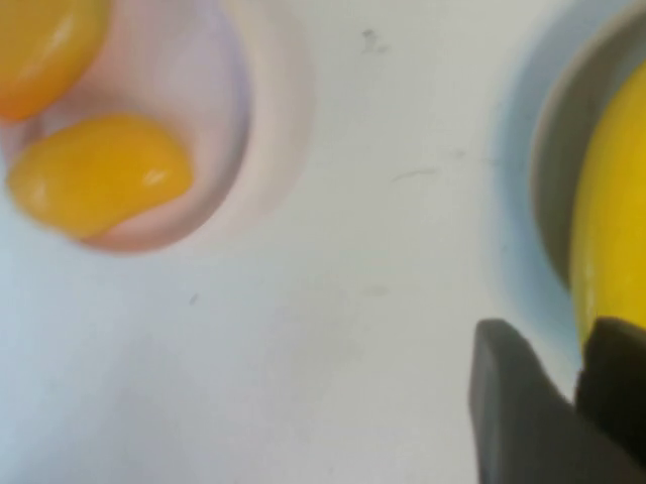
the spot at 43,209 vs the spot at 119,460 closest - The spot at 43,209
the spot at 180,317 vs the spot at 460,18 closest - The spot at 460,18
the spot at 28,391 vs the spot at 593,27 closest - The spot at 593,27
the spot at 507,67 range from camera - 12.2in
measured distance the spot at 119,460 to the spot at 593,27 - 14.8in
